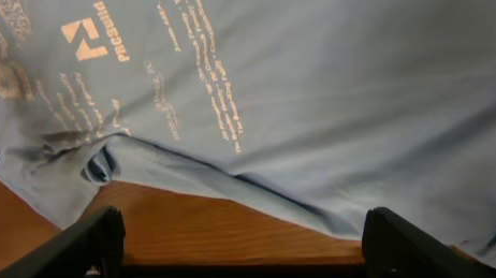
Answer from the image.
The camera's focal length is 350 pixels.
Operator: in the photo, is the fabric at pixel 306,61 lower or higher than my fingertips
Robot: The fabric at pixel 306,61 is higher in the photo.
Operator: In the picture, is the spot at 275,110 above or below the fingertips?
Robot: The spot at 275,110 appears above the fingertips in the picture.
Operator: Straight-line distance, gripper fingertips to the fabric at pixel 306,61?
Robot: It measures 177 mm.
